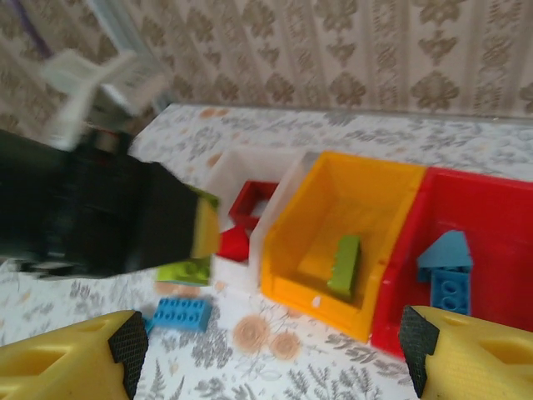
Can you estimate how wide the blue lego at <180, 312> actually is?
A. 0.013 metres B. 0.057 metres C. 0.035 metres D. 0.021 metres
C. 0.035 metres
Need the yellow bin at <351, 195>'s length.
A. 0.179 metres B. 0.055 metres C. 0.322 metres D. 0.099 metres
A. 0.179 metres
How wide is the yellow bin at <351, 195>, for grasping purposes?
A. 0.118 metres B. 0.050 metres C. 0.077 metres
A. 0.118 metres
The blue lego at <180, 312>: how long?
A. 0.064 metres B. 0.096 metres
A. 0.064 metres
